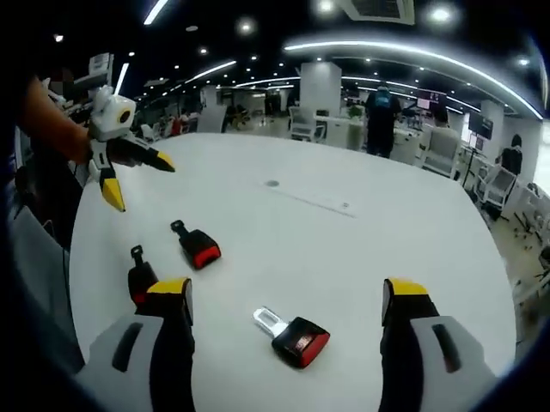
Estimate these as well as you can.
Q: Is the spot at pixel 375,322 in excess of 10 centimetres from the lens?
A: Yep.
Q: Is the spot at pixel 330,131 in excess of 100 centimetres from the lens?
A: Yep.
Q: Is the spot at pixel 325,178 in excess of 70 centimetres from the lens?
A: Nope.
Q: Is the spot at pixel 143,242 in excess of 10 centimetres from the lens?
A: Yep.
Q: Is the spot at pixel 360,322 in excess of 40 centimetres from the lens?
A: Nope.
Q: Is the spot at pixel 397,172 in excess of 30 centimetres from the lens?
A: Yep.
